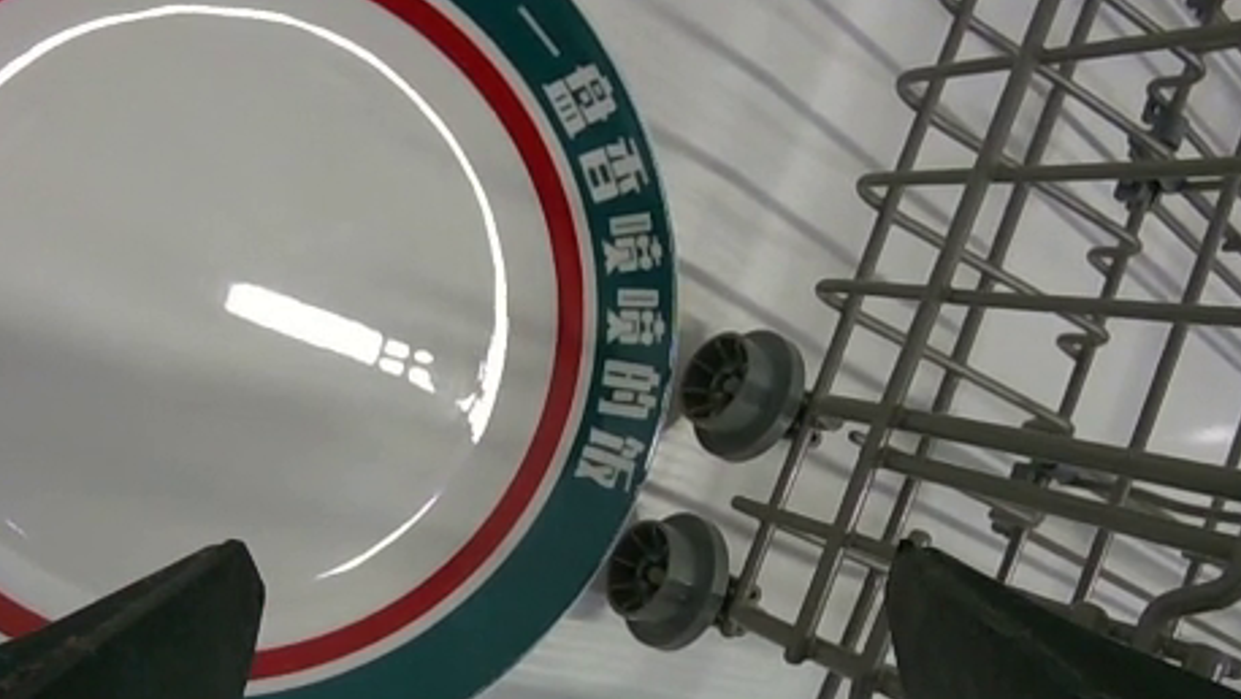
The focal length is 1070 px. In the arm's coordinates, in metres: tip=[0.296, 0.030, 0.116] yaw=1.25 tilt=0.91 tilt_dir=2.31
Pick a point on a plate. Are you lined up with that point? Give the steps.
Plate: at (199, 185)
Spot straight below the gripper: (330, 478)
Offset right in the picture ≈ -0.026 m
Offset up in the picture ≈ 0.063 m
Picture right, in the arm's axes = (cos(yaw), sin(yaw)) = (cos(1.25), sin(1.25)) = (0.315, 0.949)
Picture up, in the arm's axes = (-sin(yaw), cos(yaw)) = (-0.949, 0.315)
Move = offset right × picture right + offset up × picture up = -0.026 × (0.315, 0.949) + 0.063 × (-0.949, 0.315) = (-0.068, -0.005) m
Target = tip + move = (0.296, 0.030) + (-0.068, -0.005) = (0.228, 0.025) m
Distance to move = √((-0.068)² + (-0.005)²) = 0.068 m
Lined up (within 0.02 m)? 0.068 ≥ 0.02, so no
